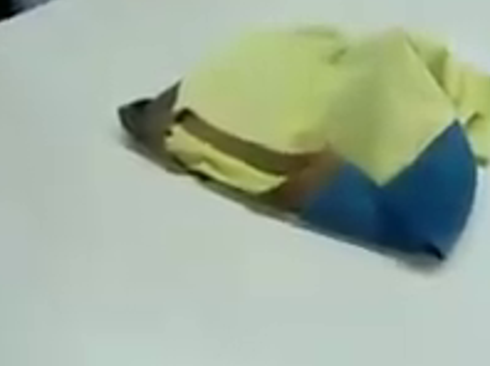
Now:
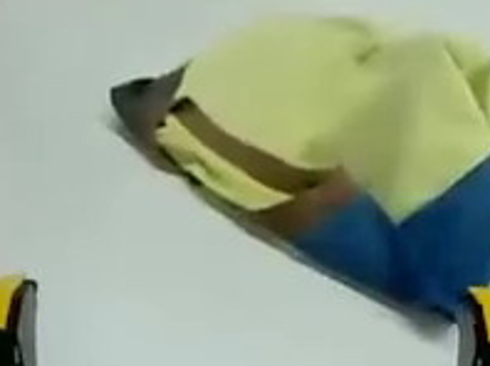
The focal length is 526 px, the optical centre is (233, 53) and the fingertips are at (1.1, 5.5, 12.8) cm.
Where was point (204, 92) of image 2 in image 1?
[199, 103]
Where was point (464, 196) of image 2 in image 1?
[434, 159]
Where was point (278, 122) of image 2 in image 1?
[268, 119]
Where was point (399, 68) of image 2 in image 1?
[367, 63]
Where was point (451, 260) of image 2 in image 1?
[431, 212]
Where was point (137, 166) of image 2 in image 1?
[149, 171]
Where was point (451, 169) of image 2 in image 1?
[421, 138]
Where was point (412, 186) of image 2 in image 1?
[389, 155]
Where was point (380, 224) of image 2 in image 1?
[367, 189]
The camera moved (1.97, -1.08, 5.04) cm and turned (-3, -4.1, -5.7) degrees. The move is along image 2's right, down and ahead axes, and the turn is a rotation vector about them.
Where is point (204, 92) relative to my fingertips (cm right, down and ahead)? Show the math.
Match in image 1: (199, 103)
Lens distortion: small
With the camera's turn undone = (199, 103) rotated by (3, 4.1, 5.7) degrees = (233, 74)
Shift in x = 233 - 204 = 29 px
Pixels from centre = 233 - 233 = 0 px
Depth = (focal length · move right - pixels from centre · move ahead) / shift = (526 · 1.97 - 0 · 5.04) / 29 = (1036.22 - 0) / 29 = 1036.22 / 29 = 35.7 cm
Right of the camera = (x - centre x) · depth / focal length = (204 - 233) · 35.7 / 526 = -2.0 cm
Down from the camera = (y - centre y) · depth / focal length = (92 - 53) · 35.7 / 526 = 2.6 cm
Offset = (right, down, depth) - fingertips = (-2.0, 2.6, 35.7) - (1.1, 5.5, 12.8) = (-3.1, -2.9, 22.9) cm
Is that point where the fingertips would close? no
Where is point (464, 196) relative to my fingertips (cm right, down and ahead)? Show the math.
Match in image 1: (434, 159)
Lens distortion: too large to triangulate
Estimated depth ≈ 24.0 cm
Right of the camera ≈ 11.6 cm
Down from the camera ≈ 7.2 cm
Offset = (right, down, depth) - fingertips = (11.6, 7.2, 24.0) - (1.1, 5.5, 12.8) = (10.5, 1.7, 11.2) cm
Is that point where the fingertips would close? no
